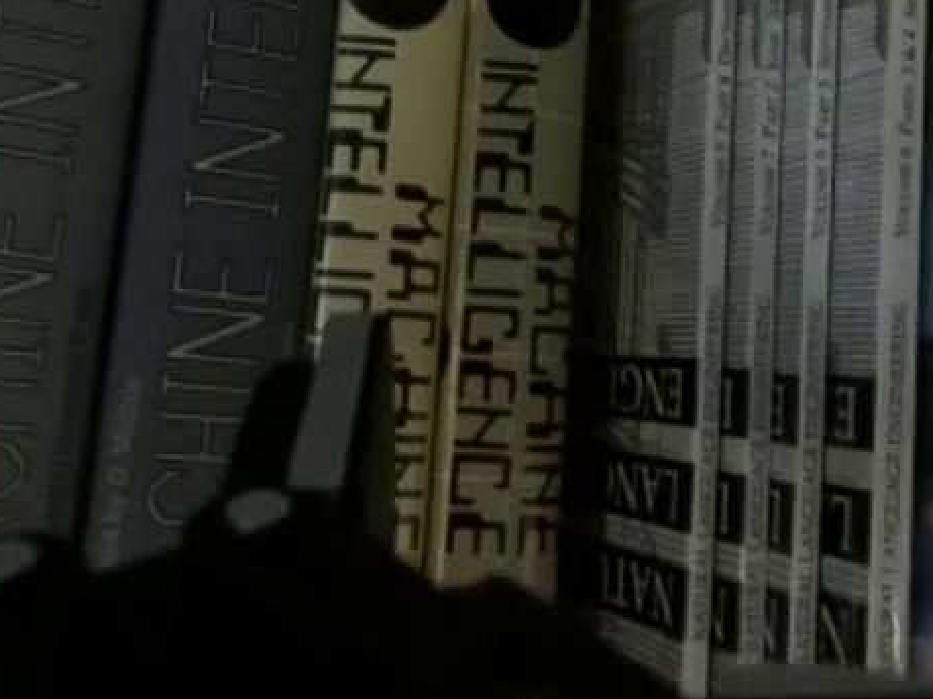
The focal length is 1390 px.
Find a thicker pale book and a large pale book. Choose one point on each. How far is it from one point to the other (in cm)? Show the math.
Thicker pale book: at (638, 561), depth ≈ 28.8 cm
Large pale book: at (502, 412), depth ≈ 28.7 cm
Gap in the image plane ≈ 4.2 cm
Depth gap = 28.8 − 28.7 = 0.1 cm
Total distance = √(gap in the image plane² + depth gap²) = √(4.2² + 0.1²) = 4.2 cm
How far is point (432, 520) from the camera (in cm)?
27.9
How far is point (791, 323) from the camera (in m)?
0.276
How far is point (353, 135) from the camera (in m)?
0.282
